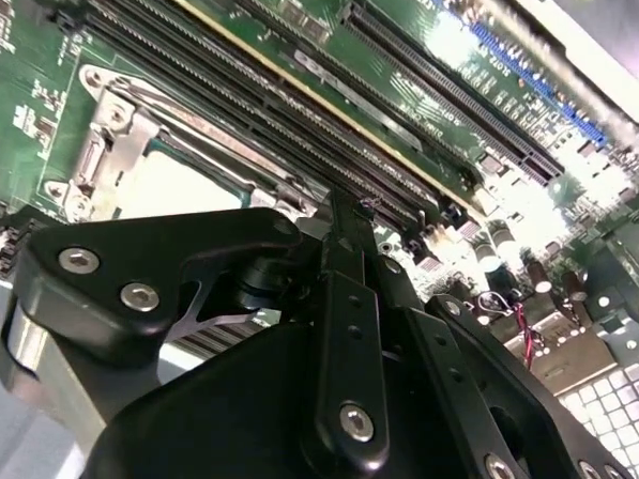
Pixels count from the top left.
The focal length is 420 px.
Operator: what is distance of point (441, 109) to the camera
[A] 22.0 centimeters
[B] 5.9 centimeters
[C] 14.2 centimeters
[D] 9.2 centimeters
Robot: C
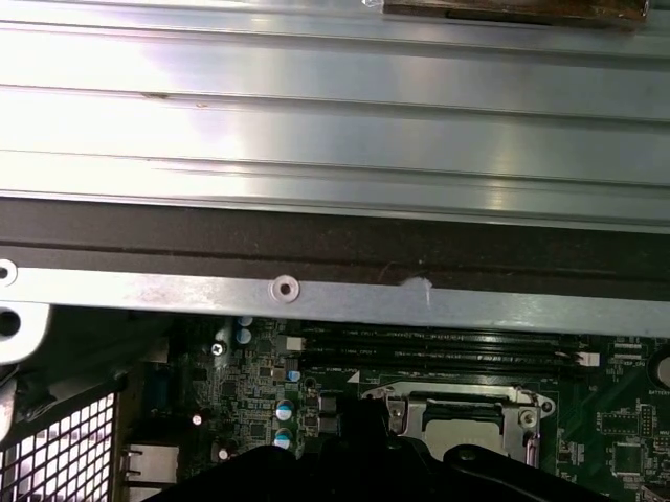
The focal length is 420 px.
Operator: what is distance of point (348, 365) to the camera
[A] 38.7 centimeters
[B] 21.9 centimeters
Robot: B
